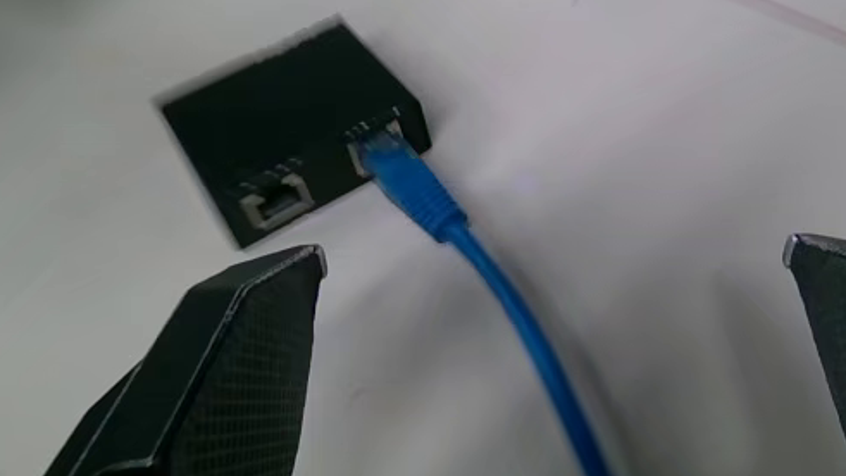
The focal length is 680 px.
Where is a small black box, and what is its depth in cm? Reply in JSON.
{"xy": [266, 128], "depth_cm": 15.8}
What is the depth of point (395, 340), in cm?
13.7
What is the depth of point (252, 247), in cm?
15.8
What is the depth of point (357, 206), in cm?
16.3
